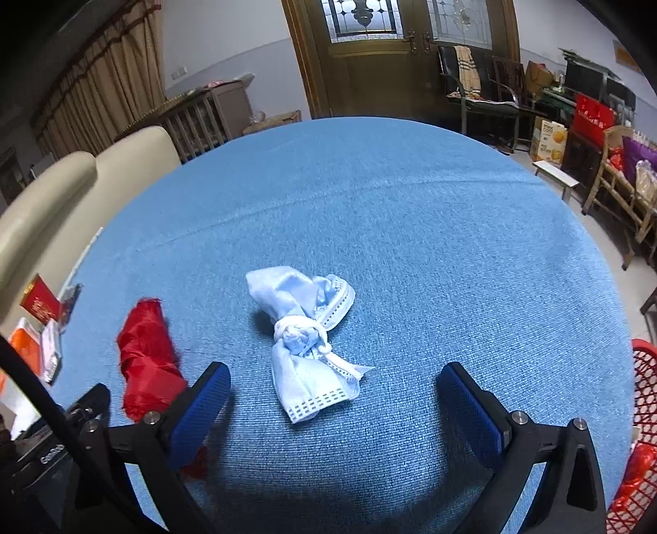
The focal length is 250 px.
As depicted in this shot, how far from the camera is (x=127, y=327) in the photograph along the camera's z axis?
0.122 metres

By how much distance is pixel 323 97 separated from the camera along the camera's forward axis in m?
1.850

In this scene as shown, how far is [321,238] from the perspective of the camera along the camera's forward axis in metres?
0.193

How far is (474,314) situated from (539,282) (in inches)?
2.42

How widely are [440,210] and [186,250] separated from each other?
0.246 m

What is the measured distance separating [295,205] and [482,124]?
8.834ft

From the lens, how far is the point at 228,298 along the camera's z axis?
0.563 ft

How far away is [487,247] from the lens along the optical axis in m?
0.156

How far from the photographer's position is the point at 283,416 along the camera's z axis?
0.113m

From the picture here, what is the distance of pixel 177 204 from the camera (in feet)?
1.061

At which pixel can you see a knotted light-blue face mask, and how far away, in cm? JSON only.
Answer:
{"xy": [306, 341], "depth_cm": 13.1}

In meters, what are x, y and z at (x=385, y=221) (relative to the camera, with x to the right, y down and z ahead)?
(0.042, -0.054, 0.192)

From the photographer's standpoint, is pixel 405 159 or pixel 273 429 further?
pixel 405 159

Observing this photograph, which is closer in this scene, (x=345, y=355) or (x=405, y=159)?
(x=345, y=355)

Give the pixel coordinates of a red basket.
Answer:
(640, 431)

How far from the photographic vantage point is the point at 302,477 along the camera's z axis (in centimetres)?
9.2

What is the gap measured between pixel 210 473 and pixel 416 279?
164mm

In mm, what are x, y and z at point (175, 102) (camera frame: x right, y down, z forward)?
(-1180, -1411, 1232)

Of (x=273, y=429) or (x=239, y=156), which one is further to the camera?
(x=239, y=156)
